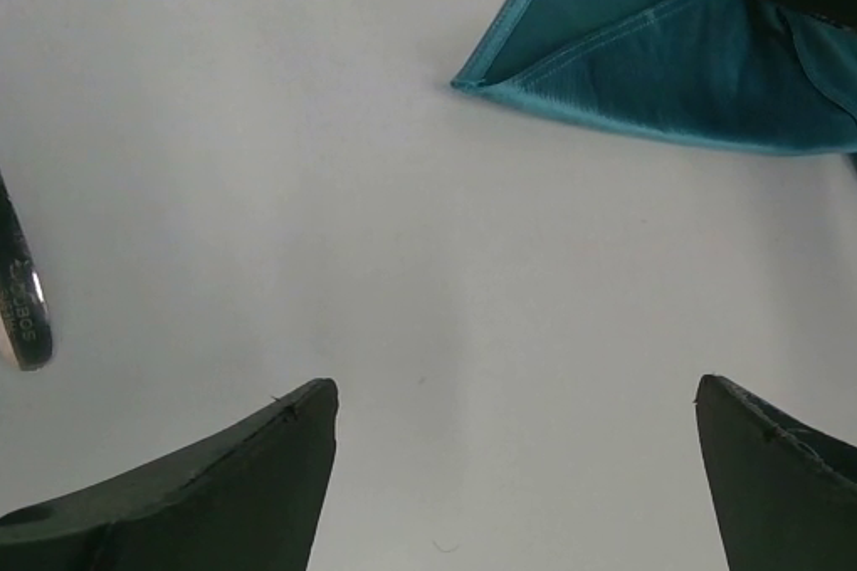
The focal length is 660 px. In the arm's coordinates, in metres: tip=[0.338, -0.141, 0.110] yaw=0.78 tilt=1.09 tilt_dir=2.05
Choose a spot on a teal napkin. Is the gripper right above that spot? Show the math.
Teal napkin: at (636, 29)
Spot straight below the gripper: (385, 387)
Offset right in the image ≈ 0.114 m
Offset up in the image ≈ 0.163 m
Image right, in the arm's axes = (cos(yaw), sin(yaw)) = (cos(0.78), sin(0.78)) = (0.711, 0.703)
Image up, in the arm's axes = (-sin(yaw), cos(yaw)) = (-0.703, 0.711)
Move = offset right · image right + offset up · image up = 0.114 · (0.711, 0.703) + 0.163 · (-0.703, 0.711) = (-0.034, 0.196) m
Goal = tip + move = (0.338, -0.141) + (-0.034, 0.196) = (0.304, 0.055) m
Distance to move = √((-0.034)² + 0.196²) = 0.199 m
Lined up (within 0.02 m)? 0.199 ≥ 0.02, so no
